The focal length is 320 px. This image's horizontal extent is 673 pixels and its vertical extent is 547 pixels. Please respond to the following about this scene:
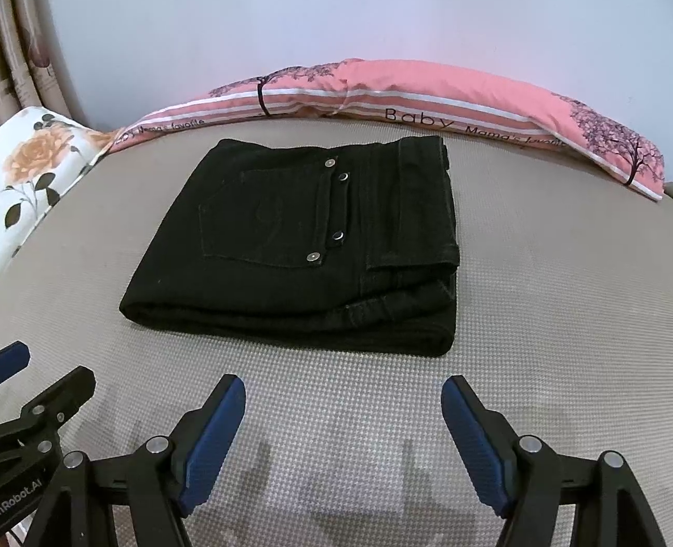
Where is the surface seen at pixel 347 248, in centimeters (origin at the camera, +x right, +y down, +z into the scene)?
(0.8, -1.8, 22.8)

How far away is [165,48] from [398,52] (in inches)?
21.35

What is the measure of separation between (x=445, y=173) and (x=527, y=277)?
112mm

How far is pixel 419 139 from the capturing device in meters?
0.253

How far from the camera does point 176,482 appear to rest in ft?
0.199

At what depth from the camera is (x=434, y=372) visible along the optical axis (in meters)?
0.196

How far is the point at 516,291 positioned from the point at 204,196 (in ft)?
0.955

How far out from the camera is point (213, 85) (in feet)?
2.019

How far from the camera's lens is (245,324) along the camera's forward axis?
211 millimetres

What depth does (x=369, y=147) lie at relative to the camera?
0.912 ft

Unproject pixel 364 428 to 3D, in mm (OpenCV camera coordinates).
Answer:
(16, 93, 177)

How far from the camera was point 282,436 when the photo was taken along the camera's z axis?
0.582 feet

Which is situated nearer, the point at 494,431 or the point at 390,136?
the point at 494,431

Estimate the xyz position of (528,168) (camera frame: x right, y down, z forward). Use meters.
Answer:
(0.248, -0.141, 0.348)

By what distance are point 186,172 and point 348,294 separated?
0.329 metres

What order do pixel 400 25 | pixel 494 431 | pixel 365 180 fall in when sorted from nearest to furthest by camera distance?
pixel 494 431
pixel 365 180
pixel 400 25

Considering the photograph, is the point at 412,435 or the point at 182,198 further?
the point at 182,198

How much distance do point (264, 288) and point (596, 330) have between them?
267 millimetres

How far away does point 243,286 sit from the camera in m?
0.216

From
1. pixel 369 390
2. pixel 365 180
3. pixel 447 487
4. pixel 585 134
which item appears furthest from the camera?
pixel 585 134

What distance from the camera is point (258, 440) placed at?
0.176m

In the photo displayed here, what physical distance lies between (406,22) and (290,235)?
47.9 centimetres

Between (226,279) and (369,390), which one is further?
(226,279)
